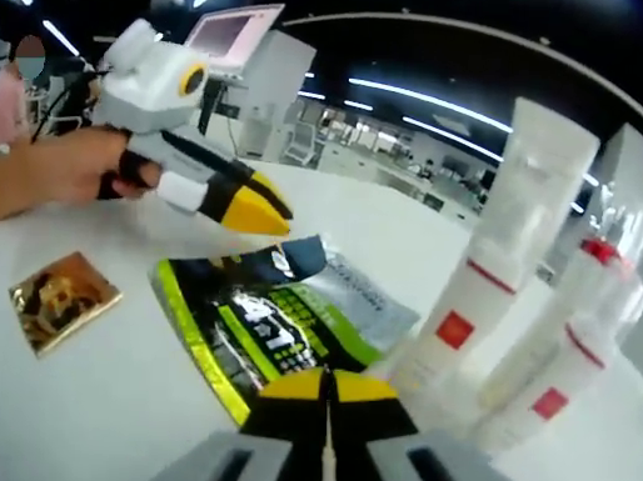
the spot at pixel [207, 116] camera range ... 706 mm
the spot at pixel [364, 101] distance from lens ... 5385 mm
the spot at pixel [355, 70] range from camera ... 4730 mm
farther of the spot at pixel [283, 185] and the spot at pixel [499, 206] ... the spot at pixel [283, 185]
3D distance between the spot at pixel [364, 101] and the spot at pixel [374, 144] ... 1084 mm
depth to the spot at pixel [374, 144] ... 5446 mm
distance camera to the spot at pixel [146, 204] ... 224 mm
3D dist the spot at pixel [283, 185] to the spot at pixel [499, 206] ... 375 mm
